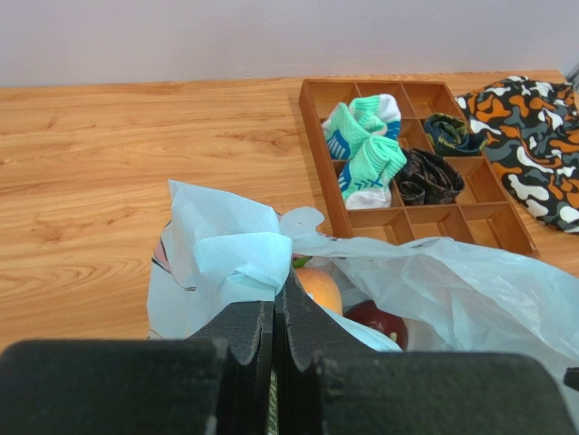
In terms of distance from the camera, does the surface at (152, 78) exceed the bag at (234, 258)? yes
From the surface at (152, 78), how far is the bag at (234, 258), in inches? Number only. 23.8
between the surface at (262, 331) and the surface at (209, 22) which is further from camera surface at (209, 22)
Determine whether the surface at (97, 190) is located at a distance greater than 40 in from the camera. no
